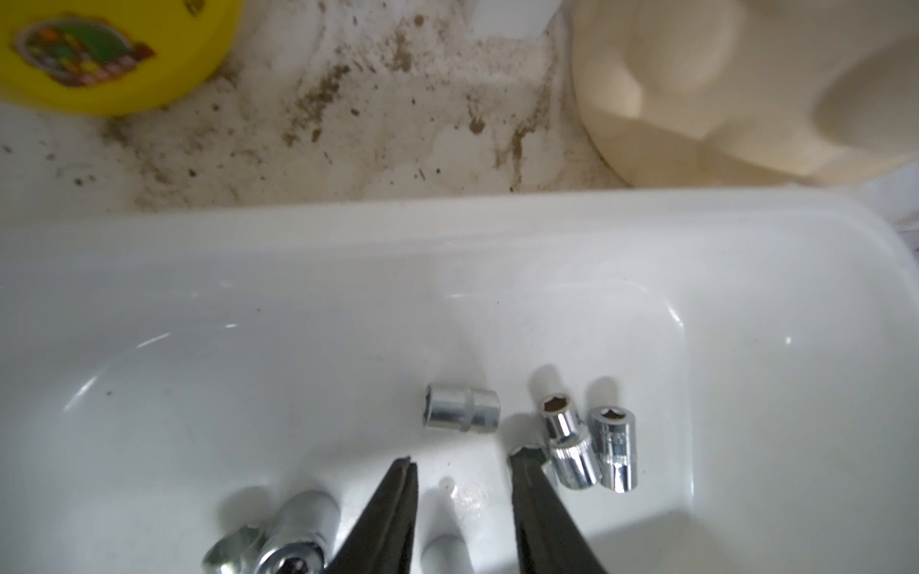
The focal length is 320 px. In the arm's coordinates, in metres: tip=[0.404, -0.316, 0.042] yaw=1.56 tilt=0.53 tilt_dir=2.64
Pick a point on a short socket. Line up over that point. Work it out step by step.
Short socket: pixel (460, 407)
Where the gripper would land: (447, 441)
Offset right in the picture ≈ 0.005 m
Offset up in the picture ≈ 0.011 m
Picture right, in the arm's axes = (cos(yaw), sin(yaw)) = (cos(1.56), sin(1.56)) = (0.011, 1.000)
Picture up, in the arm's axes = (-sin(yaw), cos(yaw)) = (-1.000, 0.011)
Move = offset right × picture right + offset up × picture up = 0.005 × (0.011, 1.000) + 0.011 × (-1.000, 0.011) = (-0.011, 0.005) m
Target = tip + move = (0.404, -0.316) + (-0.011, 0.005) = (0.393, -0.311) m
Length of the move = √((-0.011)² + 0.005²) = 0.012 m
Already lined up (within 0.02 m)? 0.012 < 0.02, so yes
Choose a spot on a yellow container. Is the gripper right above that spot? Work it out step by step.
Yellow container: pixel (99, 53)
Where the gripper would land: (447, 441)
Offset right in the picture ≈ -0.073 m
Offset up in the picture ≈ 0.090 m
Picture right, in the arm's axes = (cos(yaw), sin(yaw)) = (cos(1.56), sin(1.56)) = (0.011, 1.000)
Picture up, in the arm's axes = (-sin(yaw), cos(yaw)) = (-1.000, 0.011)
Move = offset right × picture right + offset up × picture up = -0.073 × (0.011, 1.000) + 0.090 × (-1.000, 0.011) = (-0.091, -0.072) m
Target = tip + move = (0.404, -0.316) + (-0.091, -0.072) = (0.313, -0.388) m
Length of the move = √((-0.091)² + (-0.072)²) = 0.116 m
Lined up (within 0.02 m)? 0.116 ≥ 0.02, so no
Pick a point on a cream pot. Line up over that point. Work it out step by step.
Cream pot: pixel (697, 99)
Where the gripper would land: (447, 441)
Offset right in the picture ≈ 0.046 m
Offset up in the picture ≈ 0.093 m
Picture right, in the arm's axes = (cos(yaw), sin(yaw)) = (cos(1.56), sin(1.56)) = (0.011, 1.000)
Picture up, in the arm's axes = (-sin(yaw), cos(yaw)) = (-1.000, 0.011)
Move = offset right × picture right + offset up × picture up = 0.046 × (0.011, 1.000) + 0.093 × (-1.000, 0.011) = (-0.092, 0.047) m
Target = tip + move = (0.404, -0.316) + (-0.092, 0.047) = (0.312, -0.269) m
Length of the move = √((-0.092)² + 0.047²) = 0.103 m
Already lined up (within 0.02 m)? 0.103 ≥ 0.02, so no
